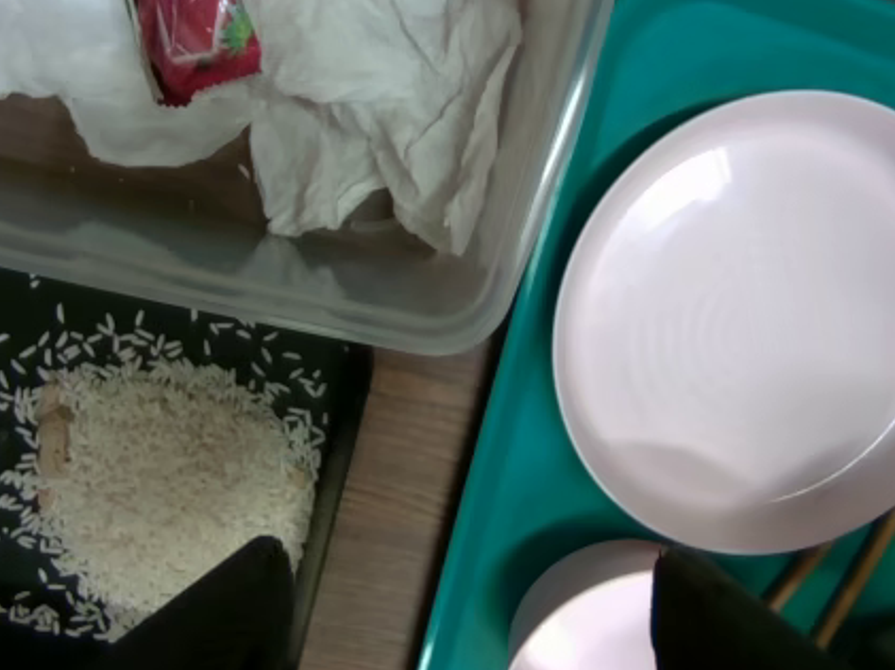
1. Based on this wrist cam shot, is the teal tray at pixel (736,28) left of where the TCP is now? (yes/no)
no
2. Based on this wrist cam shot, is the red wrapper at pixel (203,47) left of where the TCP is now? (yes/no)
yes
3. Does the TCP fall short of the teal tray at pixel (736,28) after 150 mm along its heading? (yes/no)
yes
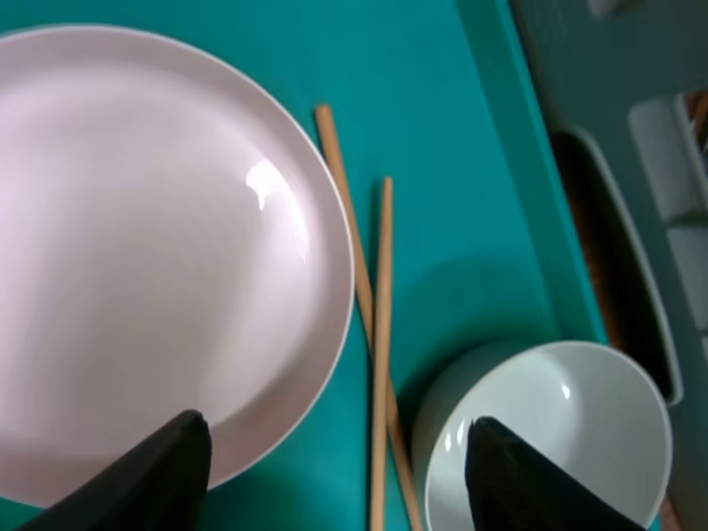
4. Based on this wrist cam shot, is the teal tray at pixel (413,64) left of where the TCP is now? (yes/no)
no
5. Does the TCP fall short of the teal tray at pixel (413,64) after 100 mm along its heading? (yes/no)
yes
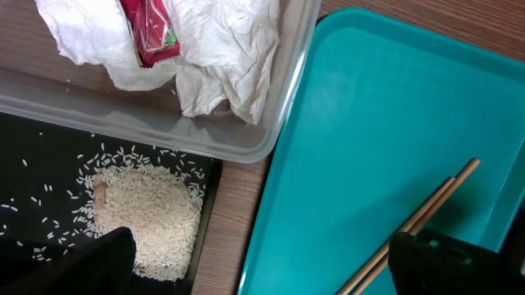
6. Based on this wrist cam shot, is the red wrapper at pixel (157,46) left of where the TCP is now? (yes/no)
yes
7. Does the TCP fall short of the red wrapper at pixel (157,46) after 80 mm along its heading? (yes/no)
yes
